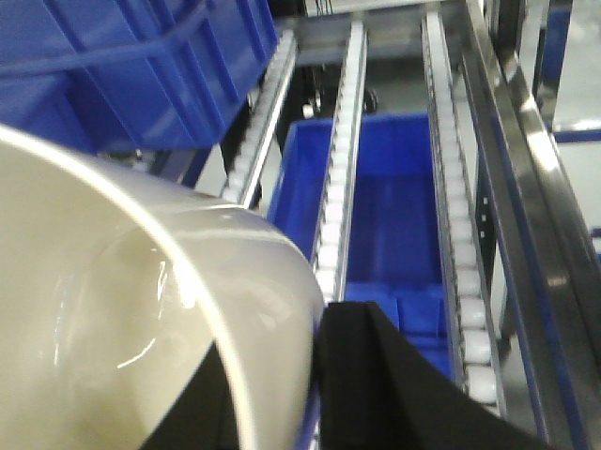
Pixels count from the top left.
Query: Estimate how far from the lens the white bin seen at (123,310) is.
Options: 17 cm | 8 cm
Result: 17 cm
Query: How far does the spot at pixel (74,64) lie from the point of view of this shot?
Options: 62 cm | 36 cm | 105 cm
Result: 62 cm
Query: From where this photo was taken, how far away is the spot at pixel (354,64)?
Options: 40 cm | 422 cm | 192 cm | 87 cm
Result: 87 cm
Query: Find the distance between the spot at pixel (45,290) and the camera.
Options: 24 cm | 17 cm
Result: 17 cm
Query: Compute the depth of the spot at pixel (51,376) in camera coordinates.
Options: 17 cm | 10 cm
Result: 17 cm
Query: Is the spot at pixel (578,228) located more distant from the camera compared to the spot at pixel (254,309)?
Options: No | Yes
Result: Yes
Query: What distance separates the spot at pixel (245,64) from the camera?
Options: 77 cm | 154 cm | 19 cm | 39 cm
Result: 77 cm
